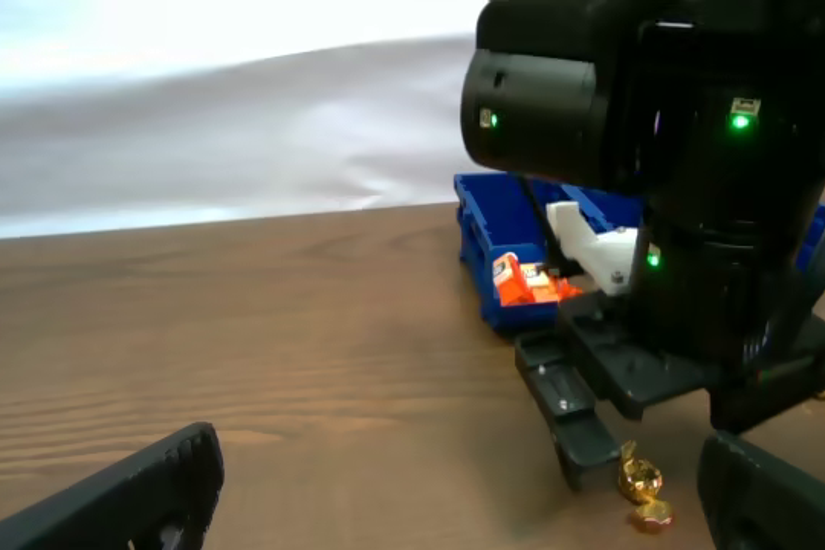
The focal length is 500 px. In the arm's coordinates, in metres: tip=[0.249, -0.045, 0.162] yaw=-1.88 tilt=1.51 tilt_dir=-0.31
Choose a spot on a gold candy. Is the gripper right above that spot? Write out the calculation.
Gold candy: at (640, 478)
Spot straight below the gripper: below the picture
Error right in the picture: about 0.098 m
Error up in the picture: about 0.121 m
Picture right, in the arm's axes = (cos(yaw), sin(yaw)) = (cos(-1.88), sin(-1.88)) = (-0.304, -0.953)
Picture up, in the arm's axes = (-sin(yaw), cos(yaw)) = (0.953, -0.304)
Move = error right * picture right + error up * picture up = 0.098 * (-0.304, -0.953) + 0.121 * (0.953, -0.304) = (0.086, -0.130) m
New position = tip + move = (0.249, -0.045) + (0.086, -0.130) = (0.335, -0.175) m
Length of the move = sqrt(0.086^2 + (-0.130)^2) = 0.156 m
Lined up (within 0.02 m)? 0.156 >= 0.02, so no
